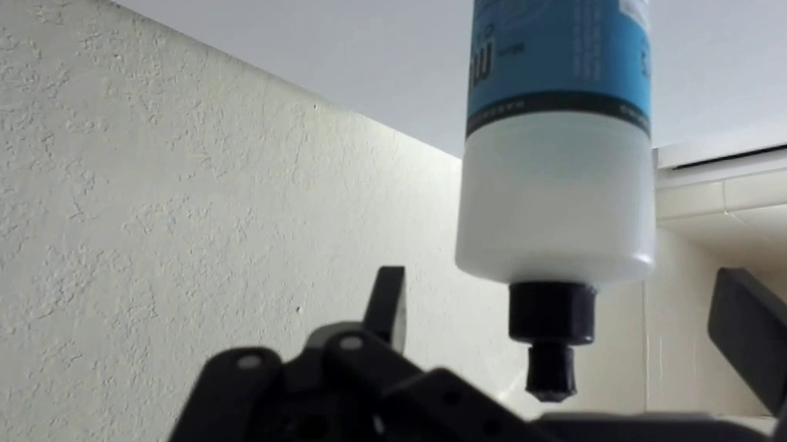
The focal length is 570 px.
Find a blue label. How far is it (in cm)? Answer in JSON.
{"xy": [560, 27], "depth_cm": 17.3}
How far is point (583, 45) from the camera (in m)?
0.171
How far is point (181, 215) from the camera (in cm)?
49.3
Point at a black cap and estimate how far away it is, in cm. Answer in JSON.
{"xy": [552, 315], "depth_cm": 16.8}
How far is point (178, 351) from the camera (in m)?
0.480
